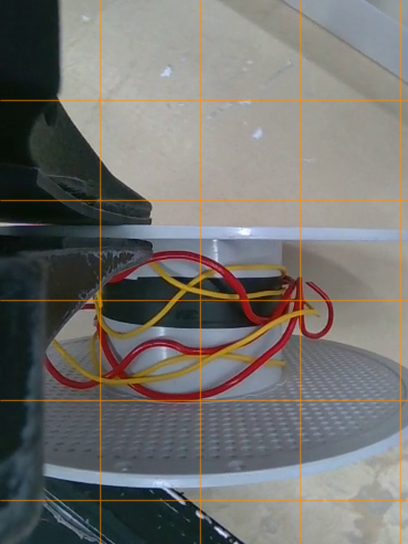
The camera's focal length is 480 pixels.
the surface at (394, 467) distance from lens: 0.324 m
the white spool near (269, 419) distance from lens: 0.158 m
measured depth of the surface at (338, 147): 0.299 m
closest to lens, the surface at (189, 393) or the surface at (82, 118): the surface at (189, 393)
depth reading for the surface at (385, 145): 0.295 m
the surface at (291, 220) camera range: 0.309 m
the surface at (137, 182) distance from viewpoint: 0.317 m
